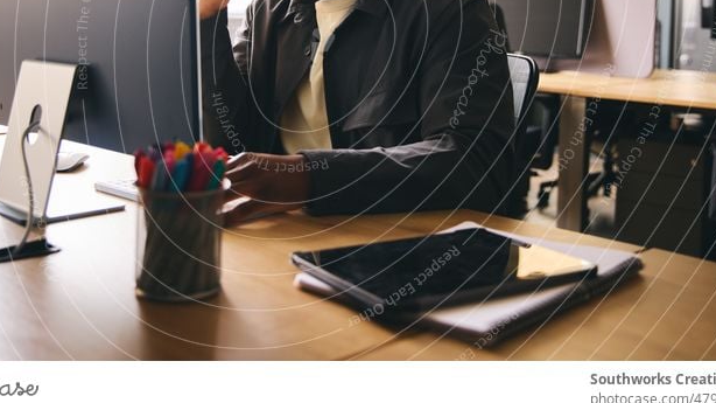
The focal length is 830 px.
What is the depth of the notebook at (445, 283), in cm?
74.9
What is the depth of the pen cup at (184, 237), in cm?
79.4
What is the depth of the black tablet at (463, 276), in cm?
83.1
